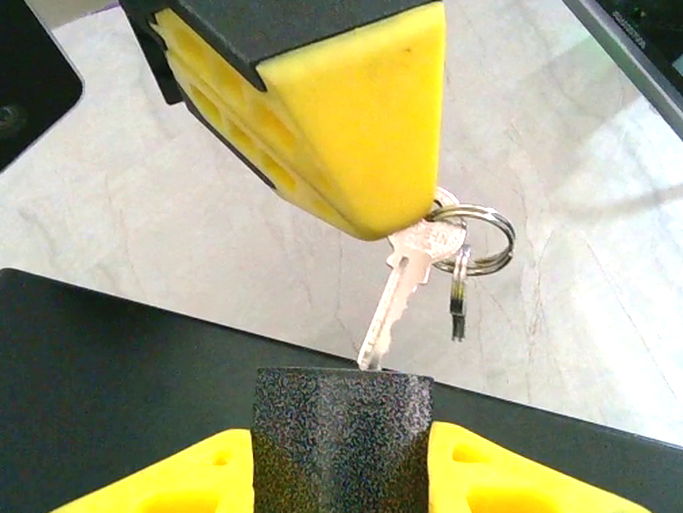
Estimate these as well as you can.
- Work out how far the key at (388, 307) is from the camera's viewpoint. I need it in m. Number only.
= 0.102
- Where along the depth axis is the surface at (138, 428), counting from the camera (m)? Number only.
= 0.113
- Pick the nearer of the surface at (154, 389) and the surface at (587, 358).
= surface at (154, 389)
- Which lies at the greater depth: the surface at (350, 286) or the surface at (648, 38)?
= surface at (648, 38)
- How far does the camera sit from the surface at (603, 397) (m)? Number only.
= 0.269
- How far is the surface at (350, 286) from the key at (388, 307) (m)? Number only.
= 0.222
